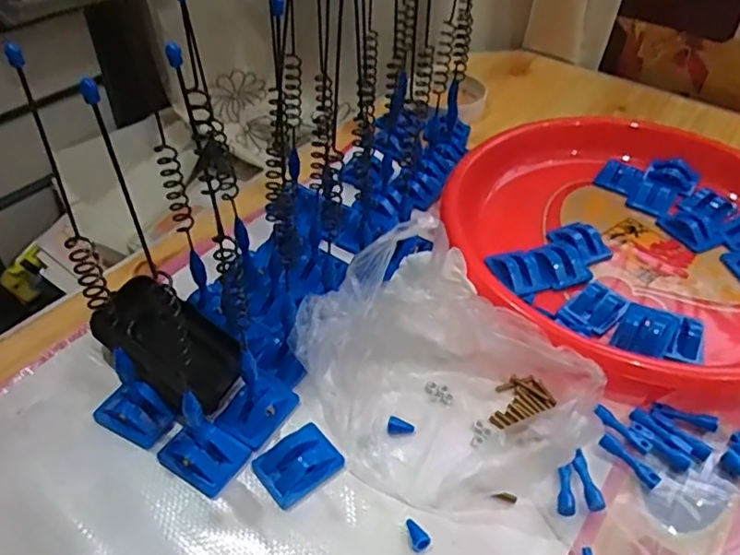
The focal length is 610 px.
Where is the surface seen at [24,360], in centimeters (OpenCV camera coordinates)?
(-22.9, 5.5, 40.5)

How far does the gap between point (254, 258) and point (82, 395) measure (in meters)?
0.149

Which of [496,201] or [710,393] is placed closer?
[710,393]

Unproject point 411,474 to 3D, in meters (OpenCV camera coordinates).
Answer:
(0.024, 0.113, 0.351)

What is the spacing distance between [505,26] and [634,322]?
52.0cm

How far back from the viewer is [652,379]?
39.7cm

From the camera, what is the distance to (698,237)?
0.498 m

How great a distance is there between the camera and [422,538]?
1.046 feet

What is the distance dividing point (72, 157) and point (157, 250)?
0.751 meters

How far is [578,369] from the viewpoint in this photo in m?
0.374

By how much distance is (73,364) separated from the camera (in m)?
0.403

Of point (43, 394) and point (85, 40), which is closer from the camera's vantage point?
point (43, 394)

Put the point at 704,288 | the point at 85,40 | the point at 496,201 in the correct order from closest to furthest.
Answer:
the point at 704,288
the point at 496,201
the point at 85,40

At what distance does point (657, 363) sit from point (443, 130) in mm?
281

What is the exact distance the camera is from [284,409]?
375 millimetres

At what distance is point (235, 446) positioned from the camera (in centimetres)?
35.7

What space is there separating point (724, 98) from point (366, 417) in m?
0.600

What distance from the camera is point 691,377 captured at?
39.2 cm

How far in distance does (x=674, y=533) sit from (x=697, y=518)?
0.018m

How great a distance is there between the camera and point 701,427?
37.1 centimetres

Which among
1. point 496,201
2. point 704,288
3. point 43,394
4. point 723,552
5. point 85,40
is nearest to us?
point 723,552

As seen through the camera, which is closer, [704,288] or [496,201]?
[704,288]

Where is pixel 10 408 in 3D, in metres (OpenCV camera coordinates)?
(-0.221, 0.081, 0.375)
